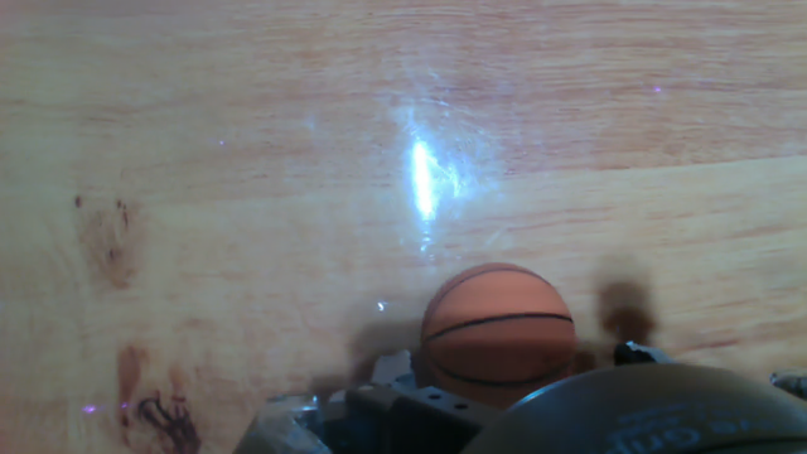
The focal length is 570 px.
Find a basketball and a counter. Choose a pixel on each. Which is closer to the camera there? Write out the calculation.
Basketball: at (497, 331), depth ≈ 20.7 cm
Counter: at (252, 150), depth ≈ 26.8 cm
Compare the depths: 20.7 < 26.8
Closer: basketball
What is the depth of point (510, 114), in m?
0.269
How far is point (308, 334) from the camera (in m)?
0.265
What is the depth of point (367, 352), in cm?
26.4
